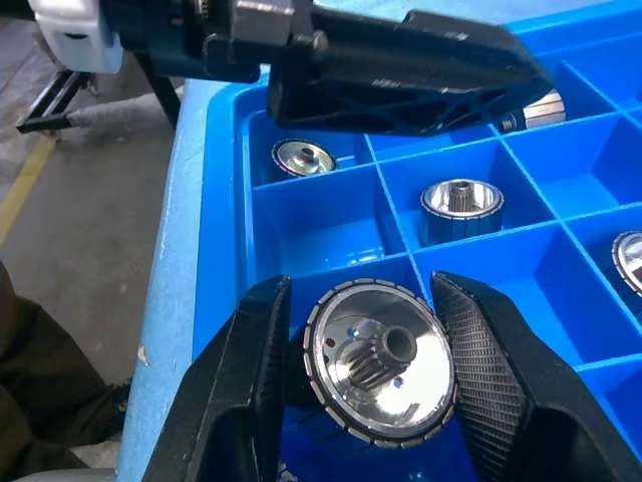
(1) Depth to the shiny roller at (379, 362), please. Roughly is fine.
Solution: 3 in
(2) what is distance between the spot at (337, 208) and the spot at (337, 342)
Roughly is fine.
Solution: 4 in
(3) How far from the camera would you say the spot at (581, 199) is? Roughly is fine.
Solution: 7 in
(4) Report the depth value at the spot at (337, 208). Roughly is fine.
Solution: 7 in
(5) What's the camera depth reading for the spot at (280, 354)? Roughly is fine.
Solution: 3 in
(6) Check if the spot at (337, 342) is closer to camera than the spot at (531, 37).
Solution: yep
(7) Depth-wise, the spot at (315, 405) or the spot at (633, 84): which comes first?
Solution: the spot at (315, 405)
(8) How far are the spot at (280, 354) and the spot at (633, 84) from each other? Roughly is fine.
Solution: 10 in
